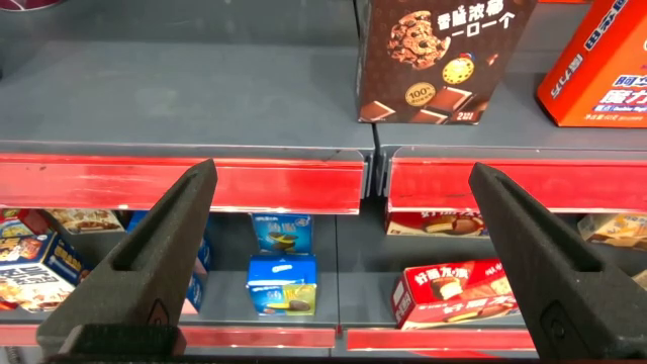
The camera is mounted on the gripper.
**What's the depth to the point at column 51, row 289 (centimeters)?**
Approximately 48.3 cm.

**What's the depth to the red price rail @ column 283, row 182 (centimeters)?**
Approximately 23.2 cm.

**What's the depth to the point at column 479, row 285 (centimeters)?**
Approximately 48.1 cm.

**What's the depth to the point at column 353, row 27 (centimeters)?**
Approximately 34.3 cm.

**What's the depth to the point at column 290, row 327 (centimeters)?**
Approximately 55.3 cm.

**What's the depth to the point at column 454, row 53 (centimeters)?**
Approximately 20.2 cm.

